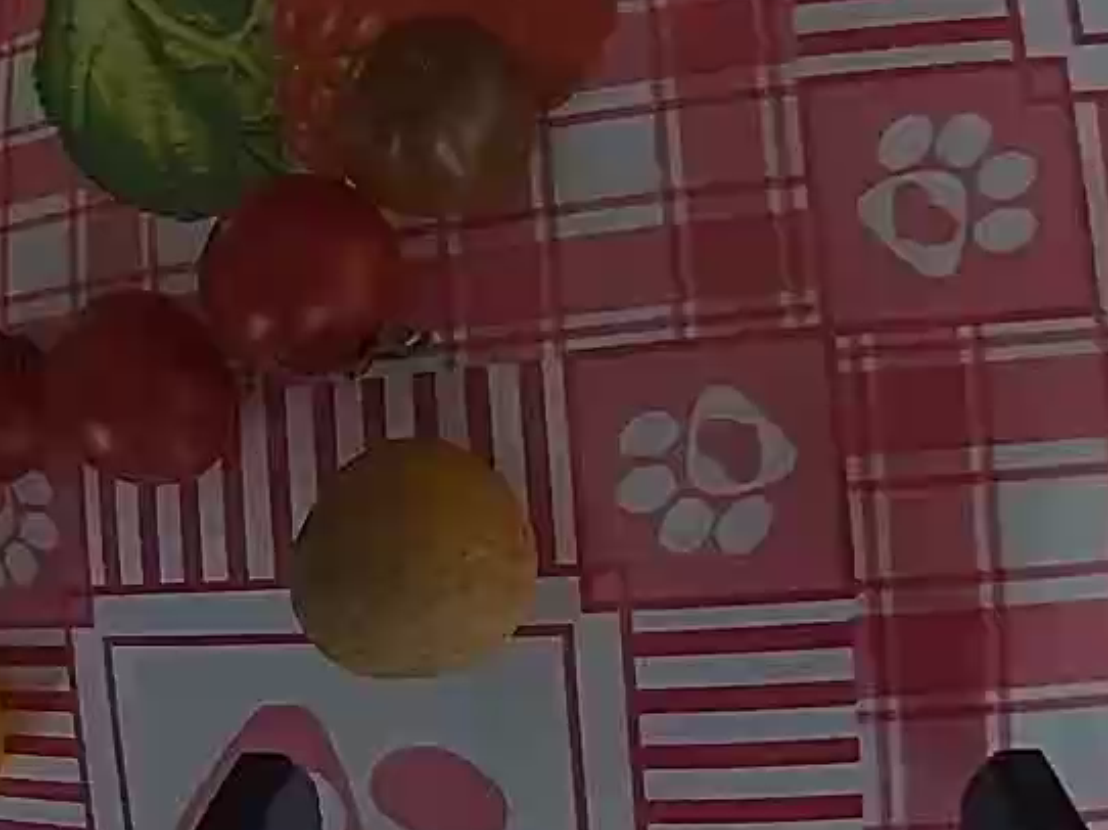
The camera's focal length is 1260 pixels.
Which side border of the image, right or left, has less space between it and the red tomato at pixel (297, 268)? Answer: Left
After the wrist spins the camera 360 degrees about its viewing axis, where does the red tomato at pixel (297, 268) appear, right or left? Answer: Left
